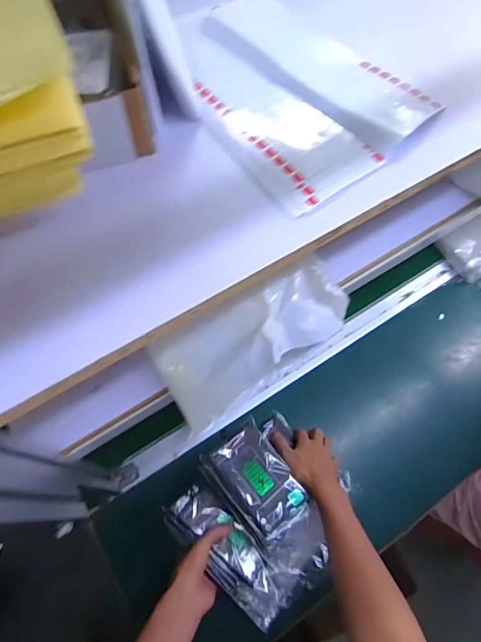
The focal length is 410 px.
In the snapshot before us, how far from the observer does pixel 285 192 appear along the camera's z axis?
1.019 feet

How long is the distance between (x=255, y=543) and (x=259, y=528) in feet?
0.082

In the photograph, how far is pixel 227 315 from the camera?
1.460 feet

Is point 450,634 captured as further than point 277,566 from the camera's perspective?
Yes

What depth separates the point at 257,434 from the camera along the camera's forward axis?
0.596 meters

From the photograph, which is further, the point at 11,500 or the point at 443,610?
the point at 443,610

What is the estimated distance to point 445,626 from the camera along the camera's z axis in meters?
1.119

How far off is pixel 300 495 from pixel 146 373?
26.7 centimetres

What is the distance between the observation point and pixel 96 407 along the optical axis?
0.504 meters

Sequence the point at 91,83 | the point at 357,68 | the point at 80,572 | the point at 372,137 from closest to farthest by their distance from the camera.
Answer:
1. the point at 91,83
2. the point at 372,137
3. the point at 357,68
4. the point at 80,572

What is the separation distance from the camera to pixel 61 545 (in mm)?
1089

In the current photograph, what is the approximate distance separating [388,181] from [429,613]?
1.287 meters

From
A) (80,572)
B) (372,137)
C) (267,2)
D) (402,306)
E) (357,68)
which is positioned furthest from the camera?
(80,572)

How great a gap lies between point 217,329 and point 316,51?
0.284 meters

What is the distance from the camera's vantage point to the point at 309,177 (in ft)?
1.021

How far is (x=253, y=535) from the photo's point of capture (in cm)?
56.0

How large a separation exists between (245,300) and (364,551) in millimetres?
318

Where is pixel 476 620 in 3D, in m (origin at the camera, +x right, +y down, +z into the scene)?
(0.639, 0.812, 1.123)

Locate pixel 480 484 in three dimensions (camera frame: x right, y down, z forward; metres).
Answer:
(0.479, 0.326, 0.826)

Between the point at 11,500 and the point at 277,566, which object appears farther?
the point at 277,566

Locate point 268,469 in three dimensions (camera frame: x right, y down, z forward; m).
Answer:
(0.040, 0.207, 0.577)

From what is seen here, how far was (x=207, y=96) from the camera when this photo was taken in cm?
34.4

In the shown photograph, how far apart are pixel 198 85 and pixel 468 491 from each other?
2.887 feet
